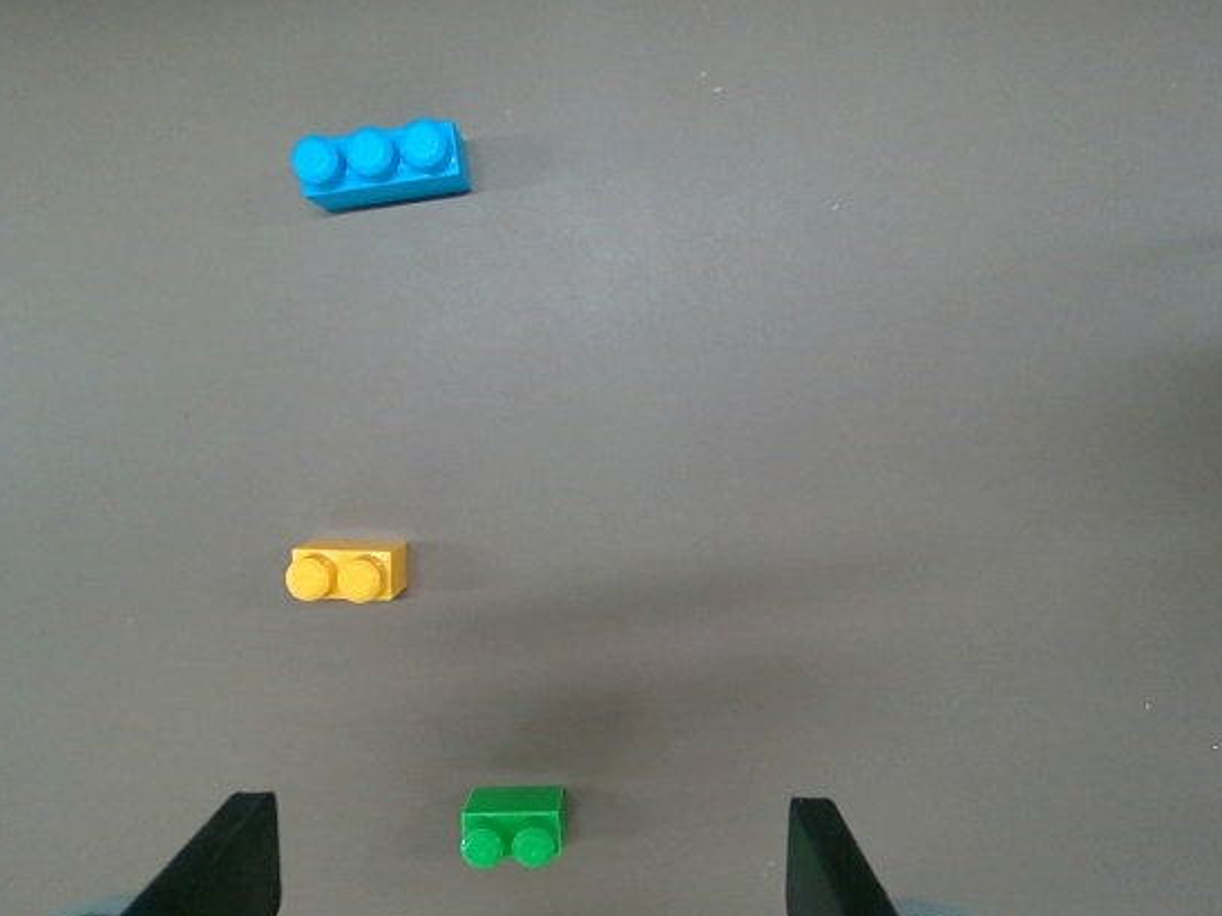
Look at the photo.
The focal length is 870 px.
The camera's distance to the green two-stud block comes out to 54.4 centimetres.
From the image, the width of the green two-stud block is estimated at 6.5 centimetres.
